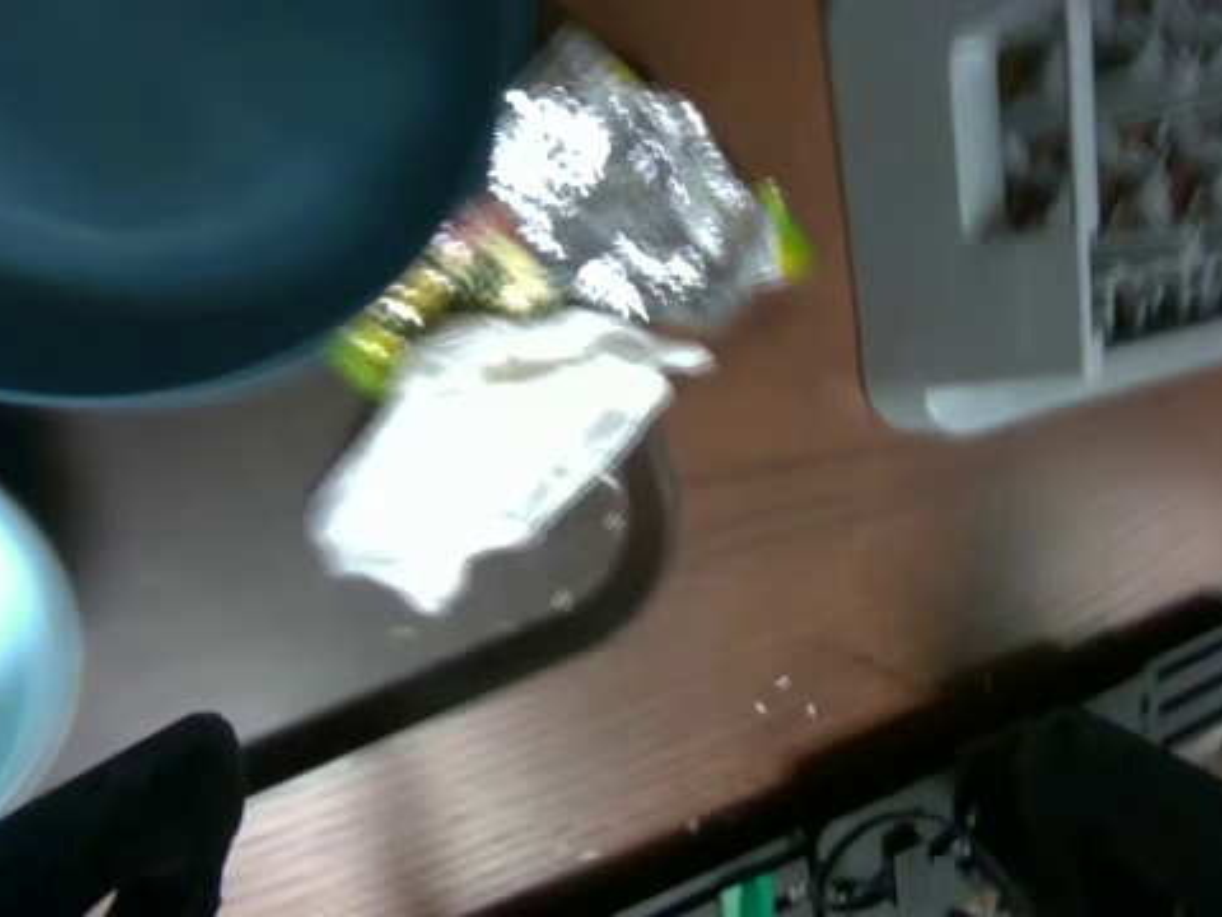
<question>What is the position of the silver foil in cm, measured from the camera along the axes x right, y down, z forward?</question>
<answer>(0.3, -7.5, 25.9)</answer>
